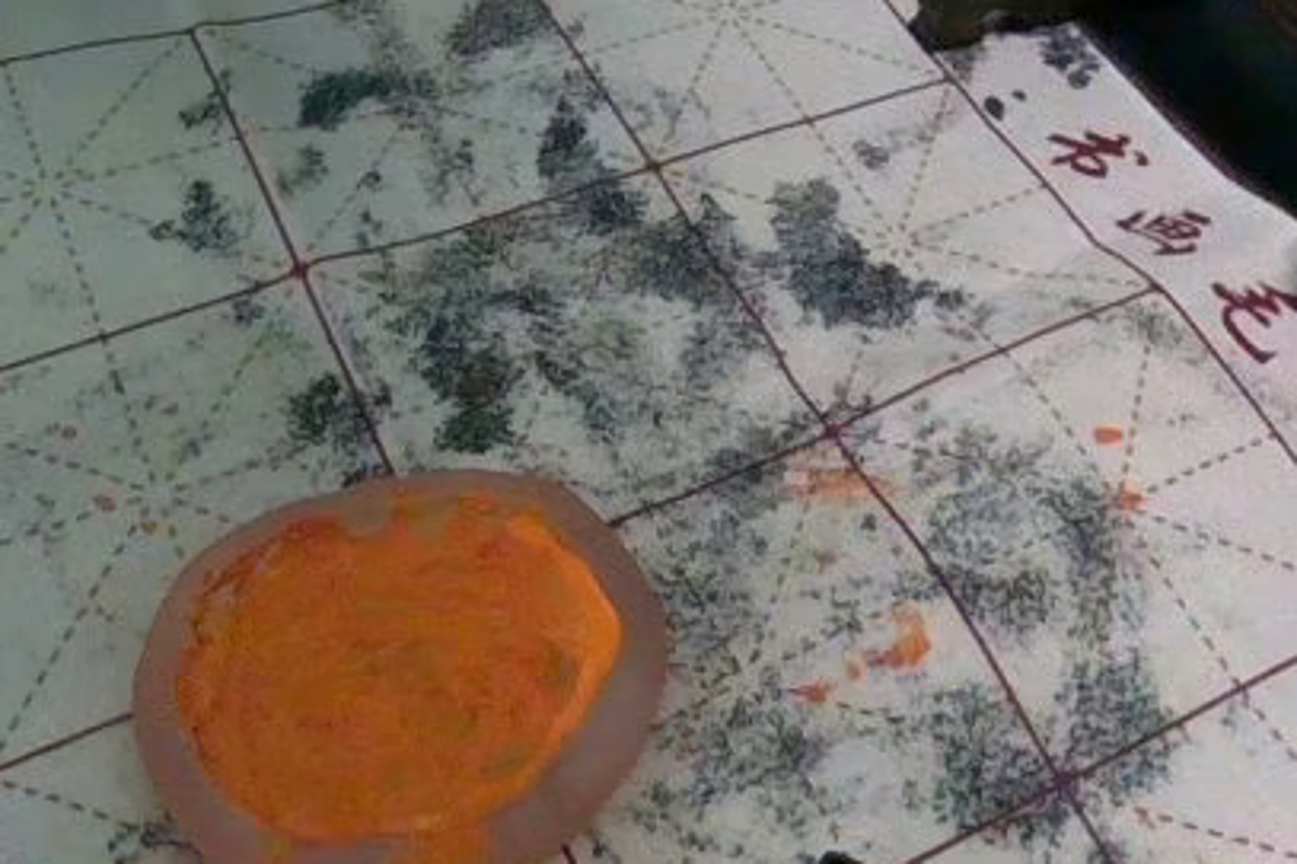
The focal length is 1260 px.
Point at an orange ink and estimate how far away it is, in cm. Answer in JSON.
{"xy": [387, 683], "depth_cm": 24.4}
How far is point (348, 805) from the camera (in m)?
0.229
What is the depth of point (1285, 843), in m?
0.263
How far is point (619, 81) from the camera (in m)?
0.362
